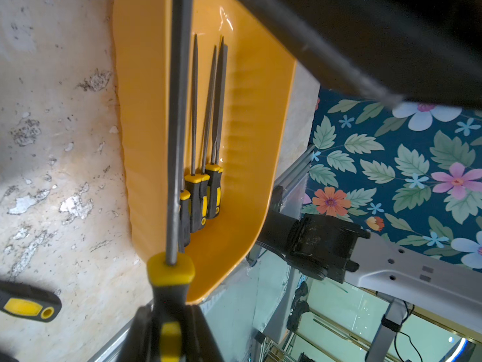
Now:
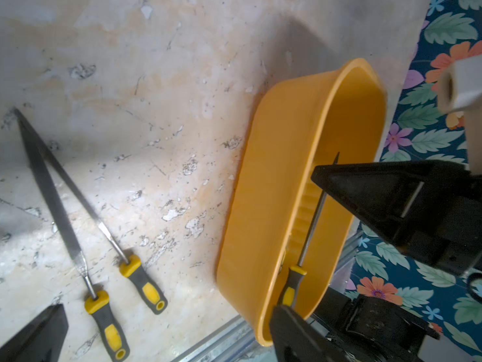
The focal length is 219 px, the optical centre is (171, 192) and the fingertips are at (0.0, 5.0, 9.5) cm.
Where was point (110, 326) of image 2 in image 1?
out of view
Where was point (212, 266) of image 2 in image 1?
[126, 239]
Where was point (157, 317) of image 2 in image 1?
[60, 318]
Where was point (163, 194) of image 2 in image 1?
out of view
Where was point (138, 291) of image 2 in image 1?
[2, 310]
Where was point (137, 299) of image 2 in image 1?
[10, 316]
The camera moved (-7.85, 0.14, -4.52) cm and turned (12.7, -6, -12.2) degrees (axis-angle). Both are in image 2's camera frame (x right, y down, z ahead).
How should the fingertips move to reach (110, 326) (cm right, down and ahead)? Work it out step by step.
Match in image 1: out of view, so can't triangulate
Depth by eye ≈ 16.2 cm
Right of the camera ≈ -4.6 cm
Down from the camera ≈ 9.3 cm
From the fingertips = (right, down, depth) - fingertips = (-4.6, 9.3, 16.2) - (0.0, 5.0, 9.5) = (-4.6, 4.3, 6.7) cm
Between the fingers? no
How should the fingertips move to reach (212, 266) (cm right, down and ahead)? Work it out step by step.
Match in image 1: (126, 239)
Lens distortion: small
Without the rotation = (126, 239) rotated by (-12.7, 6, 12.2) degrees = (132, 282)
Shift in x = 132 - 212 = -80 px
Pixels from centre = 132 - 171 = -39 px
Depth = (focal length × move right - pixels from centre × move ahead) / shift = (219 × (-7.85) - (-39) × (-4.52)) / (-80) = (-1719.15 - 176.28) / (-80) = -1895.43 / (-80) = 23.7 cm
Right of the camera ≈ 4.4 cm
Down from the camera ≈ 7.6 cm
From the fingertips = (right, down, depth) - fingertips = (4.4, 7.6, 23.7) - (0.0, 5.0, 9.5) = (4.4, 2.6, 14.2) cm
Between the fingers? no
